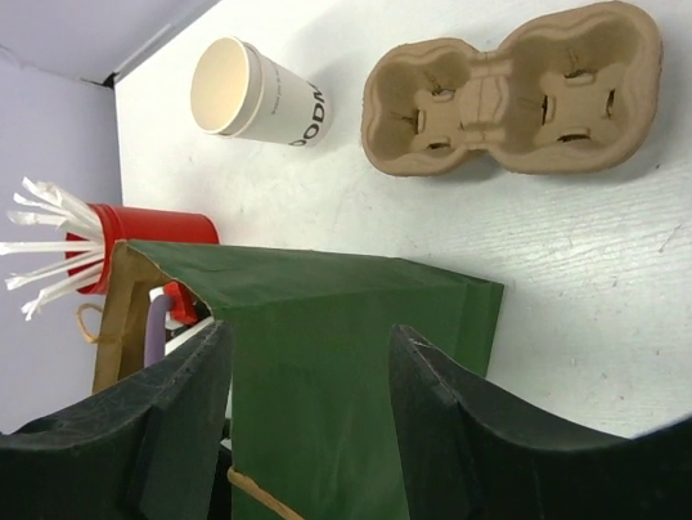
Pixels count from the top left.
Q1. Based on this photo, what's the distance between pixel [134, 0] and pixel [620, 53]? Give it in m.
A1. 0.634 meters

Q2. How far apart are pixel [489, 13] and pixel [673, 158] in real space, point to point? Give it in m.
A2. 0.188 meters

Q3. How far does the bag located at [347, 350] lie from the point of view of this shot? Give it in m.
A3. 0.251 meters

